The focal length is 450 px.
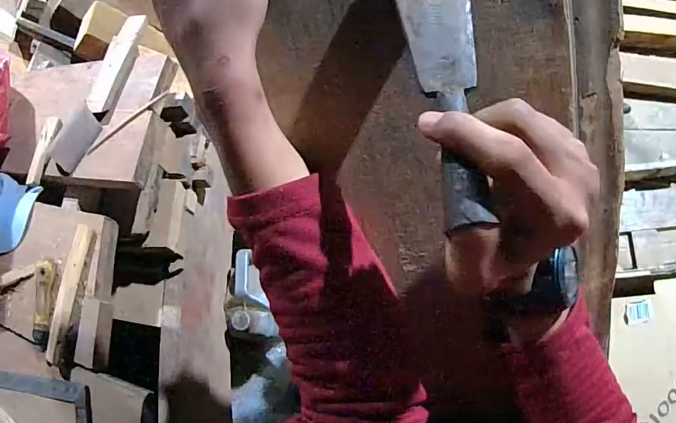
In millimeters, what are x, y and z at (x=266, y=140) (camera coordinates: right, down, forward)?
(-39, -38, 240)

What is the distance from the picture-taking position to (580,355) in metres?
0.28

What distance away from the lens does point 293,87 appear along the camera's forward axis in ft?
0.90

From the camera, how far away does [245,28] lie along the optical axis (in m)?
0.22

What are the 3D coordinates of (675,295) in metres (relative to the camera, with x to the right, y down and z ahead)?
(0.466, 0.124, 0.497)

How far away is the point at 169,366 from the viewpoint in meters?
0.75

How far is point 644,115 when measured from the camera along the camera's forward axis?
1283 millimetres

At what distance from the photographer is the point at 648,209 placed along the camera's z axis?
0.71 m

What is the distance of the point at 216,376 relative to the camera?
89.5 centimetres

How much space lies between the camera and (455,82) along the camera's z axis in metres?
0.20

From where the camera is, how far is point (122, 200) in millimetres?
710

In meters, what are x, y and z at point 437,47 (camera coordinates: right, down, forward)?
(0.047, -0.081, 0.208)
